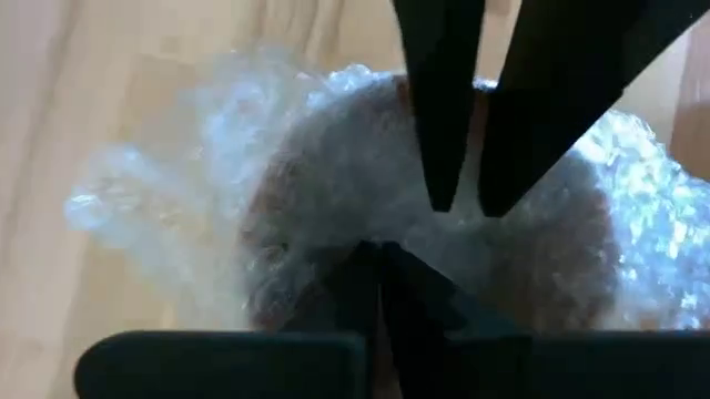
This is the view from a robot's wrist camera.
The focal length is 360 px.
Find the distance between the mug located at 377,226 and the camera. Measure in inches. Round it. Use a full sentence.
The distance between the lens and the mug located at 377,226 is 4 in.
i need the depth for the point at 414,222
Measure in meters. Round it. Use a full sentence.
From where the picture was taken, the point at 414,222 is about 0.10 m away.
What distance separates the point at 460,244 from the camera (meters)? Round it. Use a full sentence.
The point at 460,244 lies at roughly 0.10 m from the camera.
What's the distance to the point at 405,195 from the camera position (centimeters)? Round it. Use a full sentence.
From the viewpoint of this photo, the point at 405,195 is 10 cm away.
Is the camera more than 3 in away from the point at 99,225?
Yes
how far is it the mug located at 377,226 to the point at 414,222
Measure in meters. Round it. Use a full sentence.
The distance of the mug located at 377,226 from the point at 414,222 is about 0.01 m.
